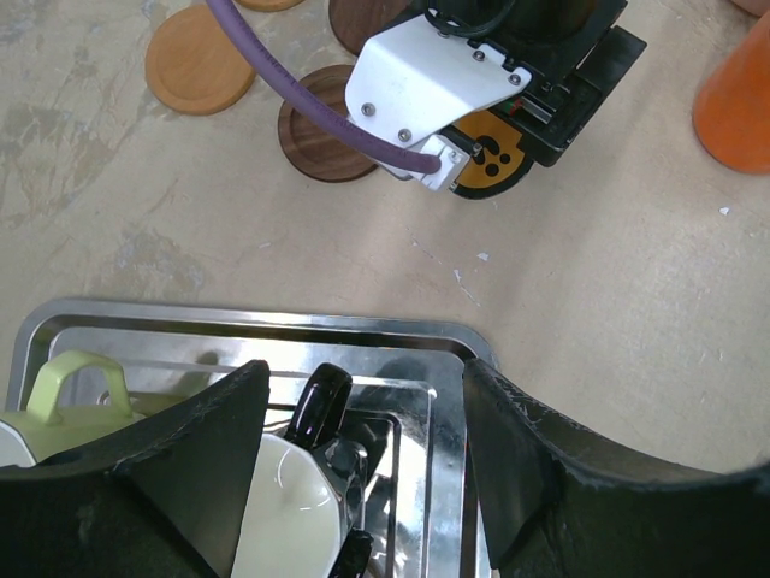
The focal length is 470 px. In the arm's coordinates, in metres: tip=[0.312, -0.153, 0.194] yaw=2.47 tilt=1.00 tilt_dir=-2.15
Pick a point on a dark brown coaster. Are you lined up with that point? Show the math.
Dark brown coaster: pixel (356, 21)
Spot straight below the gripper: (413, 369)
Error right in the image ~ -0.039 m
Error up in the image ~ 0.259 m
Image right, in the arm's axes = (cos(yaw), sin(yaw)) = (cos(2.47), sin(2.47)) = (-0.783, 0.622)
Image up, in the arm's axes = (-sin(yaw), cos(yaw)) = (-0.622, -0.783)
Move = error right * image right + error up * image up = -0.039 * (-0.783, 0.622) + 0.259 * (-0.622, -0.783) = (-0.131, -0.227) m
Target = tip + move = (0.312, -0.153) + (-0.131, -0.227) = (0.181, -0.380) m
Length of the move = sqrt((-0.131)**2 + (-0.227)**2) = 0.262 m
Lined up (within 0.02 m)? 0.262 >= 0.02, so no
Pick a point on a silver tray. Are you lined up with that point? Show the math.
Silver tray: pixel (175, 349)
Spot straight below the gripper: (413, 369)
Error right in the image ~ -0.172 m
Error up in the image ~ 0.014 m
Image right, in the arm's axes = (cos(yaw), sin(yaw)) = (cos(2.47), sin(2.47)) = (-0.783, 0.622)
Image up, in the arm's axes = (-sin(yaw), cos(yaw)) = (-0.622, -0.783)
Move = error right * image right + error up * image up = -0.172 * (-0.783, 0.622) + 0.014 * (-0.622, -0.783) = (0.126, -0.118) m
Target = tip + move = (0.312, -0.153) + (0.126, -0.118) = (0.438, -0.271) m
Length of the move = sqrt(0.126**2 + (-0.118)**2) = 0.173 m
Lined up (within 0.02 m)? 0.173 >= 0.02, so no
